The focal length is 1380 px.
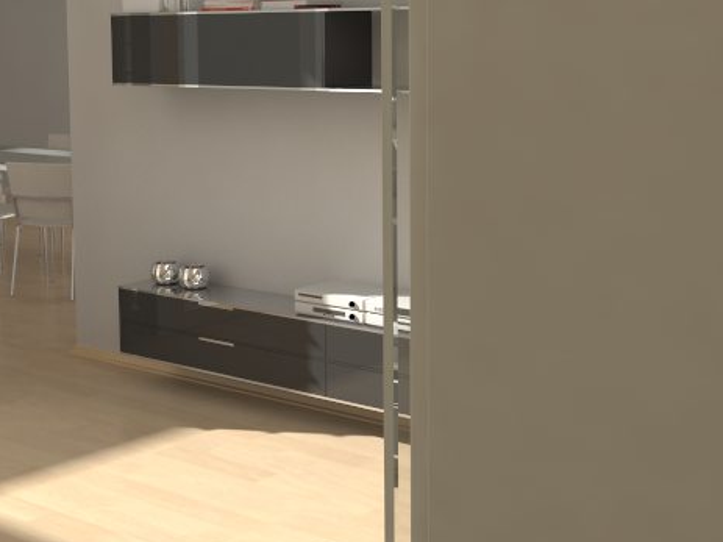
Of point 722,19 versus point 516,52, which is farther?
point 516,52

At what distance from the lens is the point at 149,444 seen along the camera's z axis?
5.36 m

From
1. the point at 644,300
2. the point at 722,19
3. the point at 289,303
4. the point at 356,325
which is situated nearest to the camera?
the point at 722,19

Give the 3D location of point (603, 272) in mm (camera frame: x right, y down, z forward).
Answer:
(61, 0, 358)

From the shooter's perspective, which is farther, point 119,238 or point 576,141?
point 119,238

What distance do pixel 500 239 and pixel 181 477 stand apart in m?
4.72

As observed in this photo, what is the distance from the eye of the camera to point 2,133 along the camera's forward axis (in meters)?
13.0

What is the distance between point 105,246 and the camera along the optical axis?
6.57 m

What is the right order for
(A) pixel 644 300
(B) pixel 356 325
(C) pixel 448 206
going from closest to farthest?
(A) pixel 644 300 < (C) pixel 448 206 < (B) pixel 356 325

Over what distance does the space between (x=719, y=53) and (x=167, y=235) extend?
604 cm

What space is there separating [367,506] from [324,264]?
1.32 metres

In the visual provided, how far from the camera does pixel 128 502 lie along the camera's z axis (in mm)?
4725

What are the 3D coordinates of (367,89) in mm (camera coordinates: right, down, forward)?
(23, -668, 5093)

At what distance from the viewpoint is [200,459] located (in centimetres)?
518

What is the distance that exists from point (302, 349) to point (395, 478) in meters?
5.08

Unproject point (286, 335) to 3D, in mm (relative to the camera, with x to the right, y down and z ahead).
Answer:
(-299, 253, 5521)

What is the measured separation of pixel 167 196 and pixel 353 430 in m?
1.46

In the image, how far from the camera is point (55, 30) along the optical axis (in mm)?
12315

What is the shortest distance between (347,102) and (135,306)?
1.36 metres

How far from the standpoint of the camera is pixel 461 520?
15.7 inches

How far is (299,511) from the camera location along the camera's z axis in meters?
4.66

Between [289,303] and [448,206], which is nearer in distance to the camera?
[448,206]

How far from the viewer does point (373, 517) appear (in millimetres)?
4607
